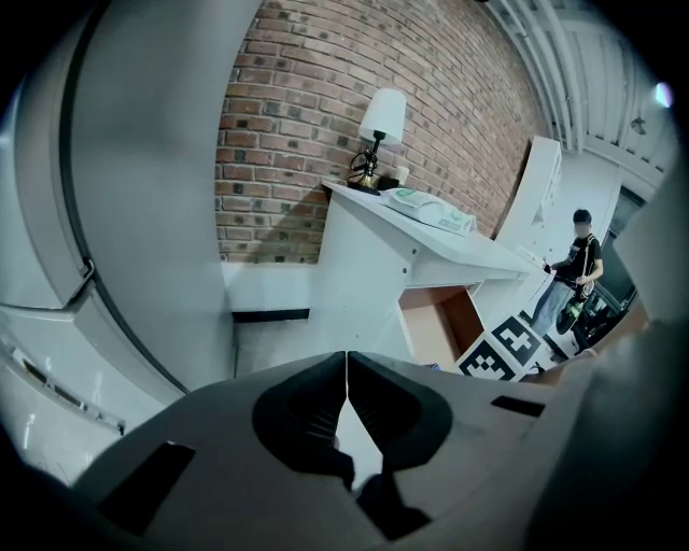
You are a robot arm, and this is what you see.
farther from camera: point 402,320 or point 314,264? Point 314,264
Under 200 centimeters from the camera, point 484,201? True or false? True
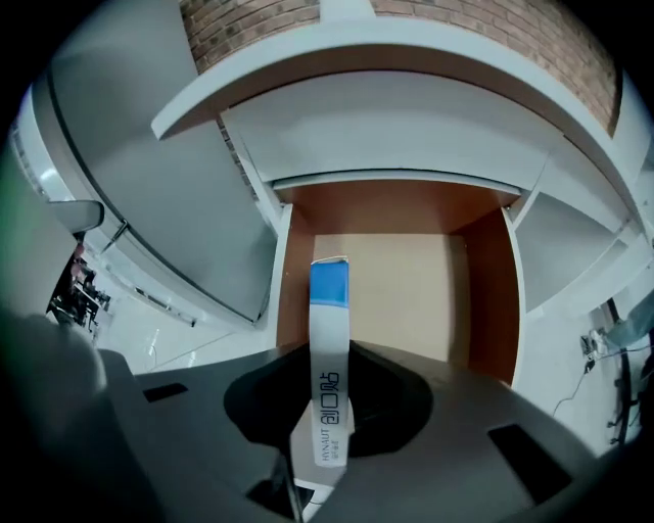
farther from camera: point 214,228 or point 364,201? Point 214,228
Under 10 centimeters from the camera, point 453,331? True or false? False
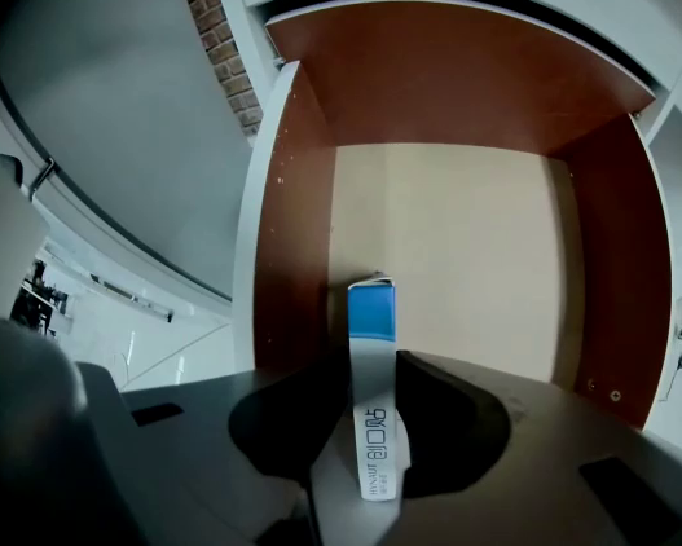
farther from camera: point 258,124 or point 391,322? Point 258,124
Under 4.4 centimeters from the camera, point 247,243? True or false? False
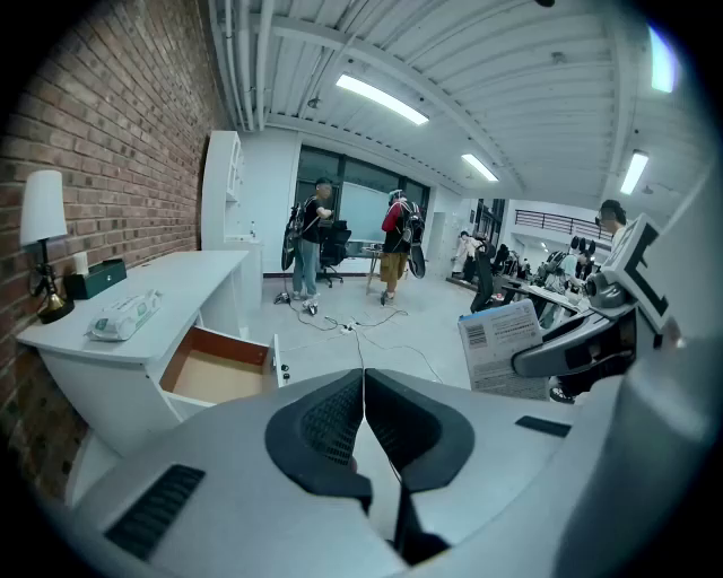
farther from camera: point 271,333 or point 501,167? Point 501,167
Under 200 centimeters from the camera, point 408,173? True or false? False
